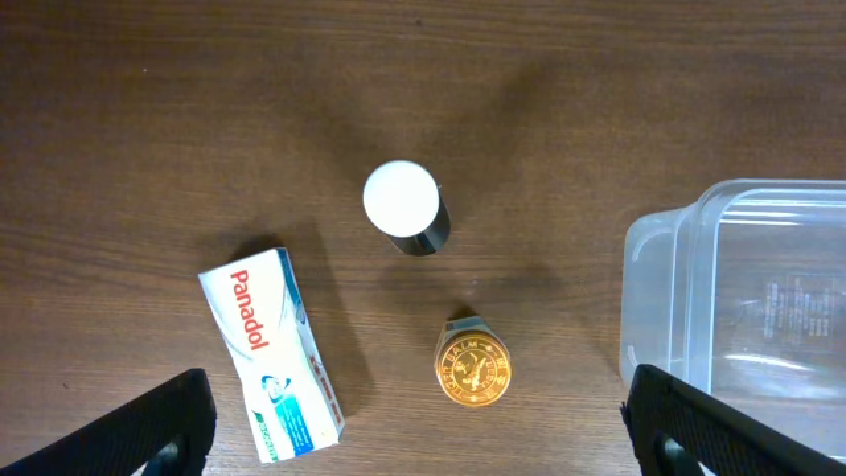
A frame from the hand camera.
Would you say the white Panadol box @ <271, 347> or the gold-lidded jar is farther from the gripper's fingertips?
the white Panadol box

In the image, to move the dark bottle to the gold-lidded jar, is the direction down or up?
down

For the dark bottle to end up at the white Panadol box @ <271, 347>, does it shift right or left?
left

